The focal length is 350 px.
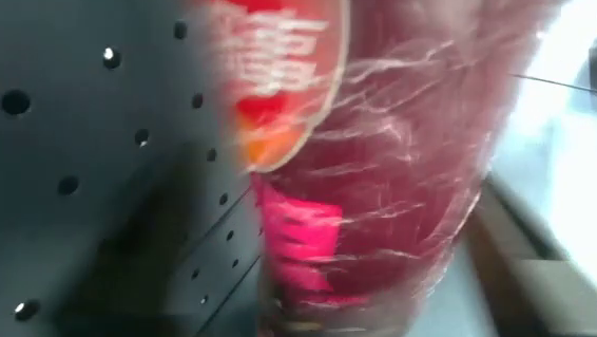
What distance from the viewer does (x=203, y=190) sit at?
131 mm

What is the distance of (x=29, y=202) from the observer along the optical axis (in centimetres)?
7.8

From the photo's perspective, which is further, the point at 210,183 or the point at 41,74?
the point at 210,183

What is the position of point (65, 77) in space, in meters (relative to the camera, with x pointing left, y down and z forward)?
(0.053, -0.021, 0.077)

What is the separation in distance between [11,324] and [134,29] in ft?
0.262

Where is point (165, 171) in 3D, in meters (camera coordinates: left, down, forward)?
(0.044, 0.001, 0.111)

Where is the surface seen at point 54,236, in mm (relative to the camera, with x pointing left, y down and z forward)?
(62, 17, 85)

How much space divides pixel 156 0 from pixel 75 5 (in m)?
0.021

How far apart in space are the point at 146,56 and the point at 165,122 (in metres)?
0.020

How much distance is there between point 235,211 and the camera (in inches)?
6.13

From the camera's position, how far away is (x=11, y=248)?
0.077 meters

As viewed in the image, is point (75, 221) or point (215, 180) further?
point (215, 180)

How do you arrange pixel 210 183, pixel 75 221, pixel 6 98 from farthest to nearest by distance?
pixel 210 183
pixel 75 221
pixel 6 98

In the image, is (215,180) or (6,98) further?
(215,180)

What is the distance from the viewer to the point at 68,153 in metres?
0.083

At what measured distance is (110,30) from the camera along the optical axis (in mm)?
83

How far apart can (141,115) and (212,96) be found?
29 mm

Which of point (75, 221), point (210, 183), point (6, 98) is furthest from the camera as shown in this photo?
point (210, 183)

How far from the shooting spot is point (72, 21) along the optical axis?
0.247 feet

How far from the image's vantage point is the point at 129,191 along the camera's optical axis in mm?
101

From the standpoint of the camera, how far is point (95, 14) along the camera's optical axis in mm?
79
